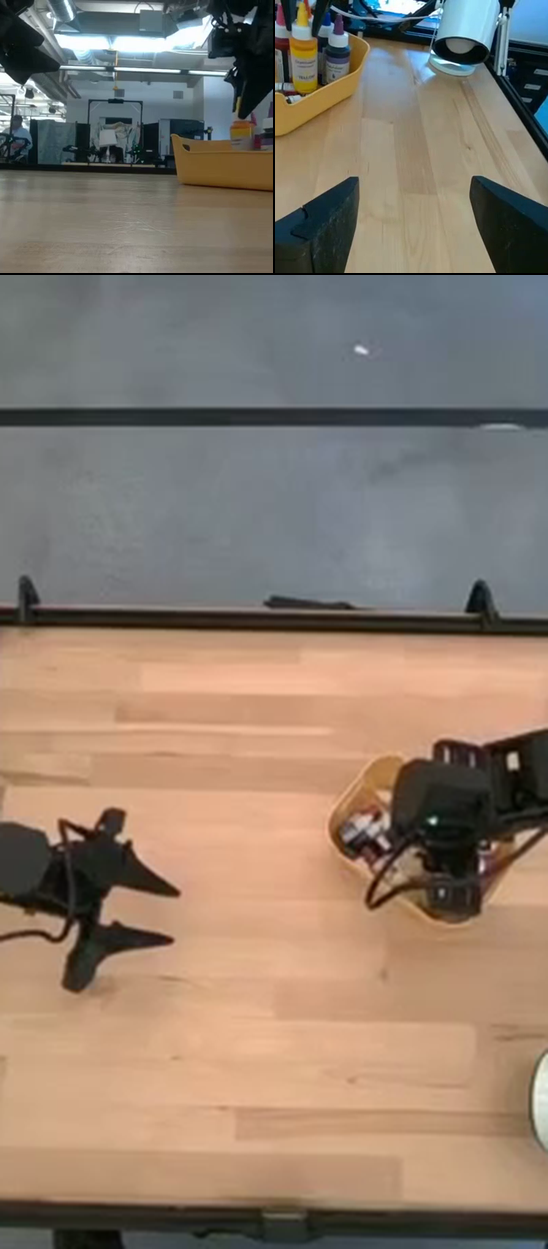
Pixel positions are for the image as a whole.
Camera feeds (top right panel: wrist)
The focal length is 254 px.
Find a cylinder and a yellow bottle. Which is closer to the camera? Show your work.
Cylinder: at (464, 35), depth ≈ 43.2 cm
Yellow bottle: at (305, 58), depth ≈ 32.7 cm
Compare the depths: 32.7 < 43.2
Closer: yellow bottle
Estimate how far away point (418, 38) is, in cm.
59.7
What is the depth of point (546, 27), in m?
2.771
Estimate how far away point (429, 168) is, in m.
0.324
